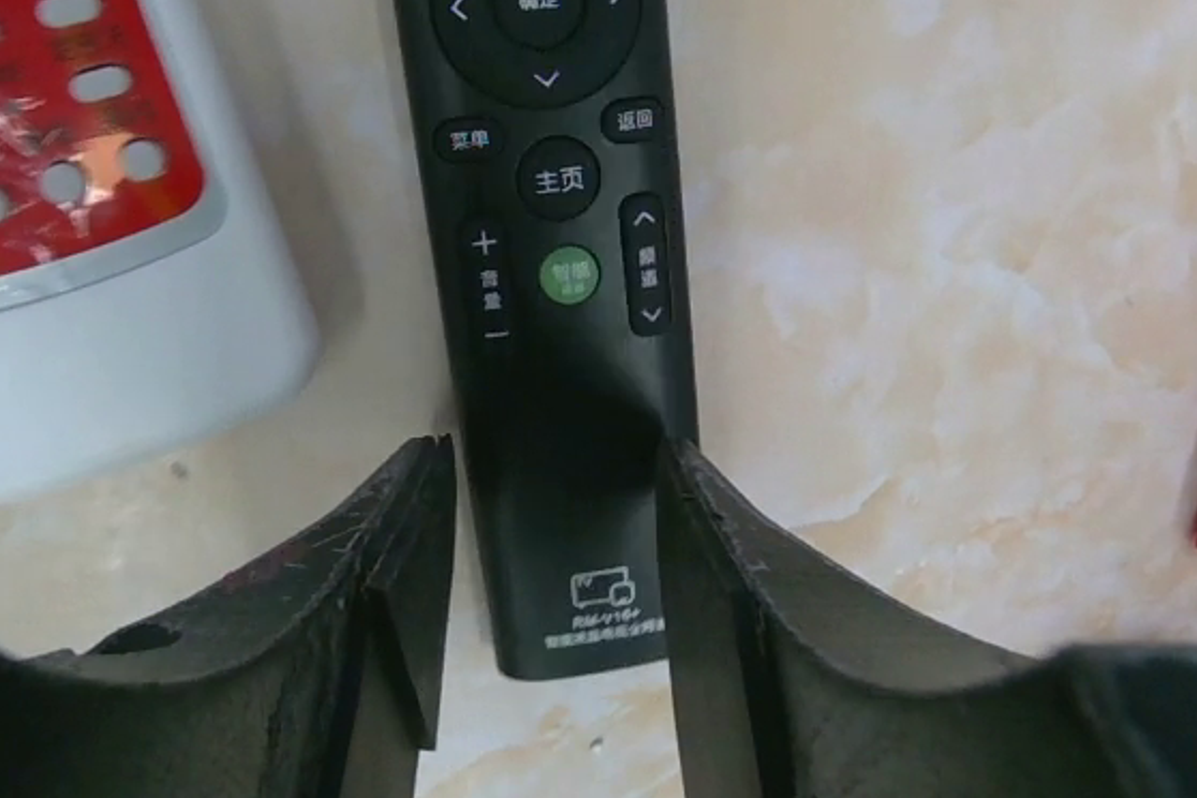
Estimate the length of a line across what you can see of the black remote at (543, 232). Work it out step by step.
Actual span ≈ 3.9 cm
Opposite edges: (432, 246), (681, 216)
Apparent span = sqrt((681 - 432)^2 + (246 - 216)^2) = 251 px
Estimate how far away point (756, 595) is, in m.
0.084
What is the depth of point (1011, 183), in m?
0.182
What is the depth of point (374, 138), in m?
0.143
